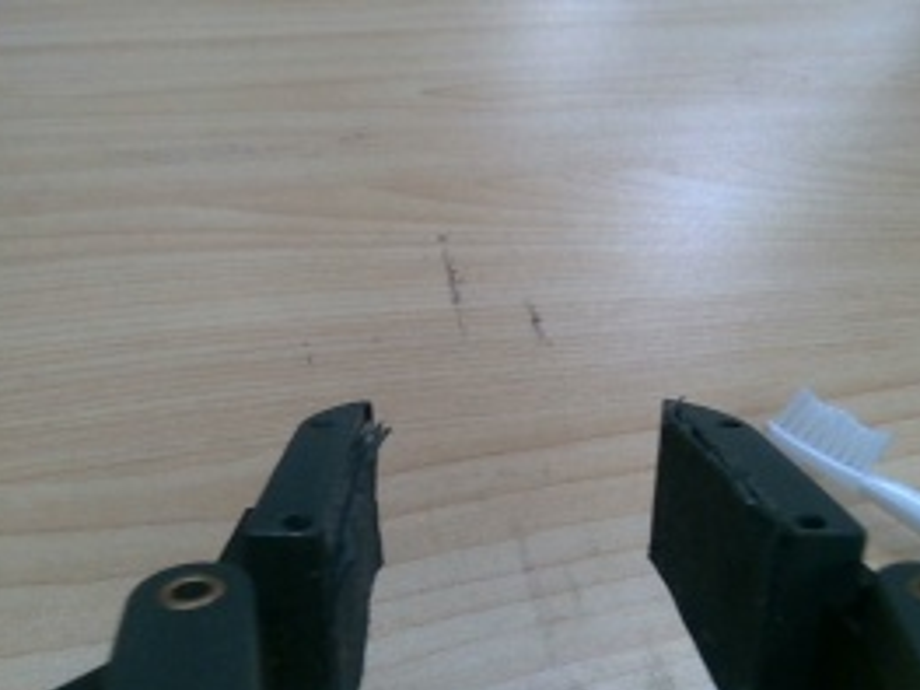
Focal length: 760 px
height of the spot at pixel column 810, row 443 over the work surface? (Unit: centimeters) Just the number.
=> 1.6
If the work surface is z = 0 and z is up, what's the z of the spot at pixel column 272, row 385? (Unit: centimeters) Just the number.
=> 0.0
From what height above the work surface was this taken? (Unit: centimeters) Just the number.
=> 15.3
